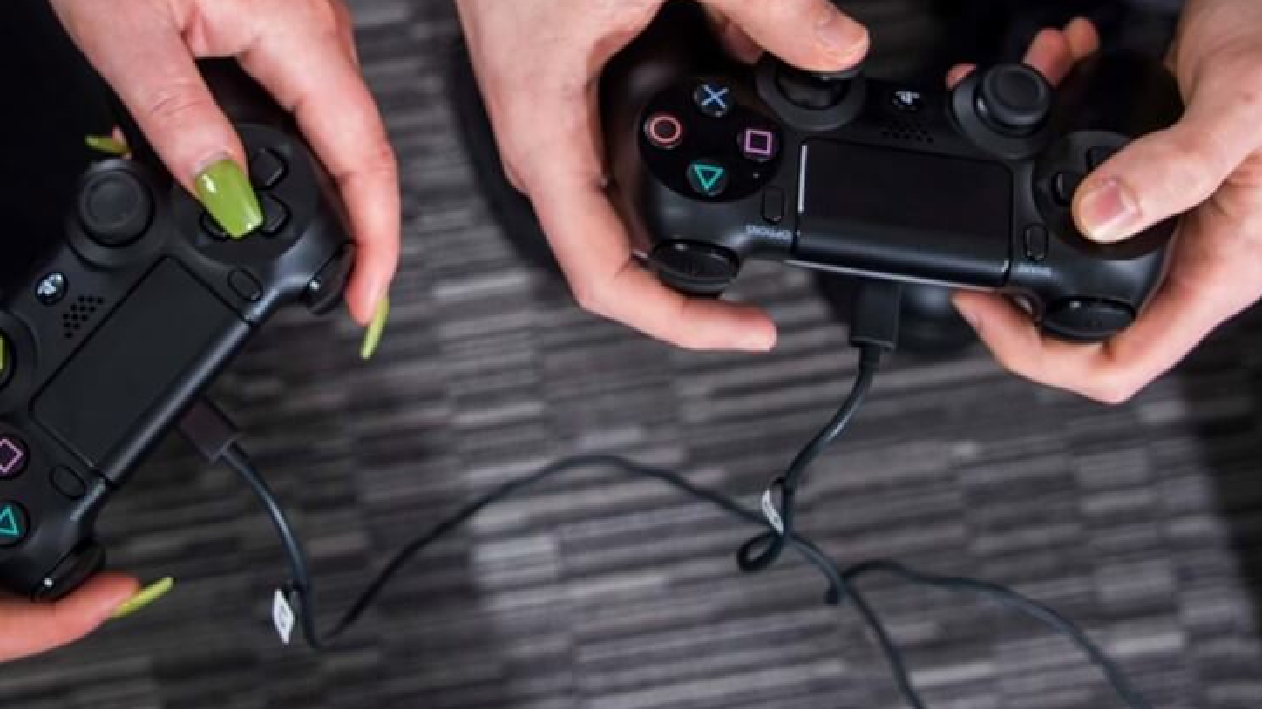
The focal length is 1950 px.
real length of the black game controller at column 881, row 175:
15.8 cm
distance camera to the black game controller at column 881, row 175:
54.6 cm
